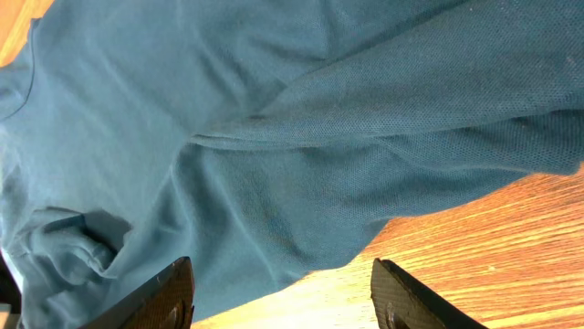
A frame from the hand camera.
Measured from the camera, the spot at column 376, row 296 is 9 cm away.
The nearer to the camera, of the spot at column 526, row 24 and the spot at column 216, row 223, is the spot at column 526, row 24.
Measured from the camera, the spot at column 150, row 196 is 29 cm away.
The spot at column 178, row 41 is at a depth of 26 cm.
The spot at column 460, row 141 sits 15 cm from the camera.
